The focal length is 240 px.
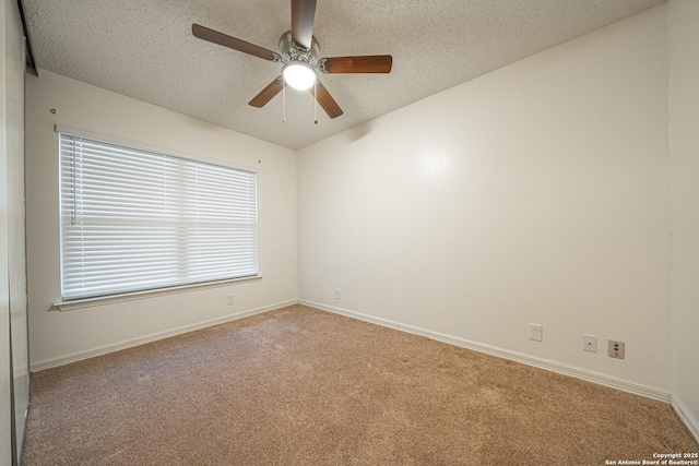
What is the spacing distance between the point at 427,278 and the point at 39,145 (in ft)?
11.7

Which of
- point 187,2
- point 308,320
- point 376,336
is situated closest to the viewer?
point 187,2

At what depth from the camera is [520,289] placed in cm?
197

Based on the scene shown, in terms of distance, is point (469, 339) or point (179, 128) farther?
point (179, 128)

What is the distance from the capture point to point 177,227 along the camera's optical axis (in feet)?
8.92

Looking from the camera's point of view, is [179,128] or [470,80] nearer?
[470,80]

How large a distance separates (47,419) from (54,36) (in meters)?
2.51

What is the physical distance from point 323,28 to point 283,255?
283cm

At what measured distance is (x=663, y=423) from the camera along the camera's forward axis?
4.32ft

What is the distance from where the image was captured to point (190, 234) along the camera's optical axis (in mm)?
2826

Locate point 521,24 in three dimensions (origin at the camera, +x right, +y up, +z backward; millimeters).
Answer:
(1173, 1423, -1637)

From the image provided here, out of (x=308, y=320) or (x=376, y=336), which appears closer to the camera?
(x=376, y=336)

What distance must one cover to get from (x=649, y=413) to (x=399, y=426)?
4.82ft

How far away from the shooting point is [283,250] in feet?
12.1

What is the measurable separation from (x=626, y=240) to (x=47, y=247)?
171 inches

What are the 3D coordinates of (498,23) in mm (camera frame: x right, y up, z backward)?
(1011, 1423, -1628)

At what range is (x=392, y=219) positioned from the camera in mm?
2752

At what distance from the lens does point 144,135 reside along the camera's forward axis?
246cm

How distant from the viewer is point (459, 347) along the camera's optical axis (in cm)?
226

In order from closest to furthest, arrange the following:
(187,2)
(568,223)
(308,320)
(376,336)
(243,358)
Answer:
(187,2)
(568,223)
(243,358)
(376,336)
(308,320)

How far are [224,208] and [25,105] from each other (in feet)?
5.54

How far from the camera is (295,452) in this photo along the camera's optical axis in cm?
119

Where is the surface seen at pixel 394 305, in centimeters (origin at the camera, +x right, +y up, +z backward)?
(52, -82, -274)
